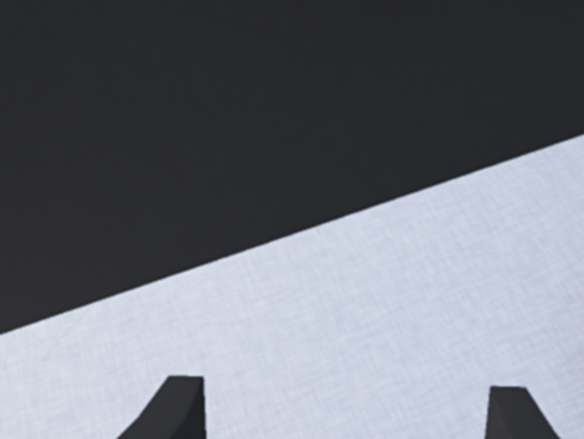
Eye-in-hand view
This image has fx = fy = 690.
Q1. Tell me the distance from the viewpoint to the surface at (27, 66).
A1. 1.62 m

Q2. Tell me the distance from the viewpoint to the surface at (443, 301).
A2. 0.36 m

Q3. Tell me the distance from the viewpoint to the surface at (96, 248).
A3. 1.32 m

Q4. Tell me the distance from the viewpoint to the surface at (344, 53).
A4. 1.58 m

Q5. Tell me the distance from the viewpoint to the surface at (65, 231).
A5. 1.35 m

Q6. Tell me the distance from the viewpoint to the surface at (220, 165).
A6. 1.41 m

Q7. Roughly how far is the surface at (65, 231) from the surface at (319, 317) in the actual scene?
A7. 1.08 m

